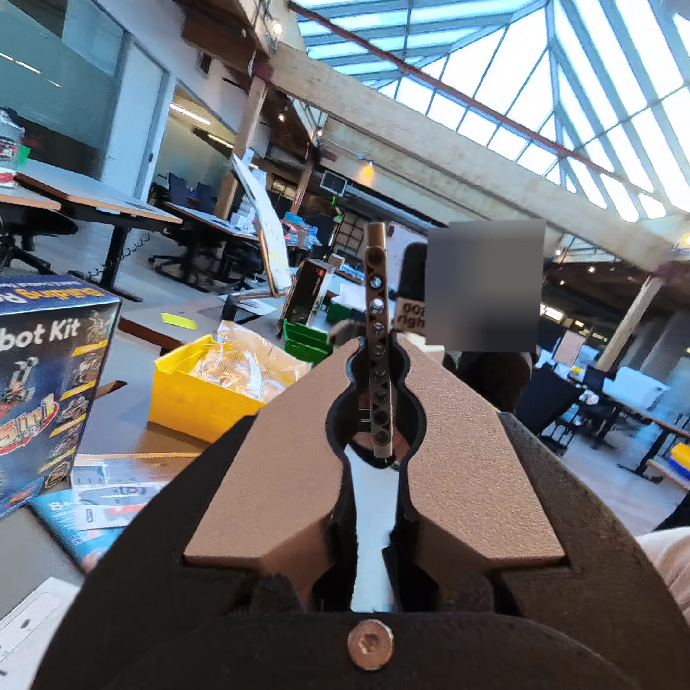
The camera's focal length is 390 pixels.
The distance between the lens and the surface at (x=549, y=533) is 0.06 m.
Measured from the camera, the closer of the long grey perforated plastic beam near (x=376, y=313) and the surface at (x=184, y=3) is the long grey perforated plastic beam near (x=376, y=313).
The real-world distance between the long grey perforated plastic beam near (x=376, y=313) and the surface at (x=671, y=0) is approximately 2.63 m.
The surface at (x=81, y=48) appears at a camera distance of 5.07 m.
In this photo, of the surface at (x=671, y=0) and the surface at (x=576, y=449), the one closer to the camera is the surface at (x=671, y=0).
From where the picture was taken, the surface at (x=11, y=213) is about 1.94 m away.
The image puts the surface at (x=206, y=419) at a depth of 0.62 m.
